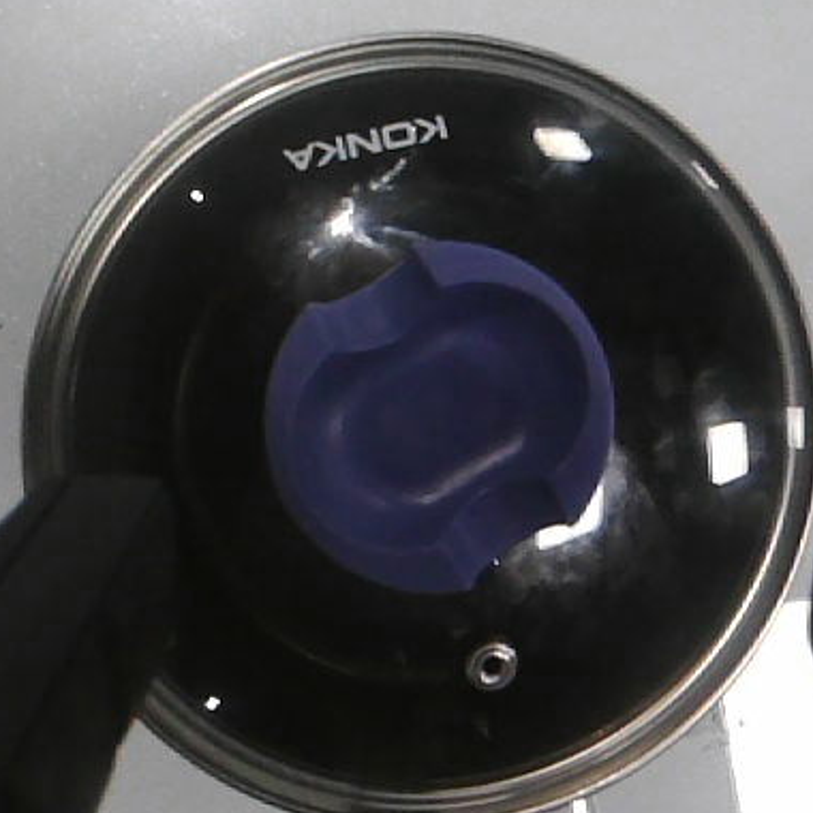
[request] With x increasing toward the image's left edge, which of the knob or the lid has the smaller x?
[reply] The lid.
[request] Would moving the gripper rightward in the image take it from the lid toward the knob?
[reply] No.
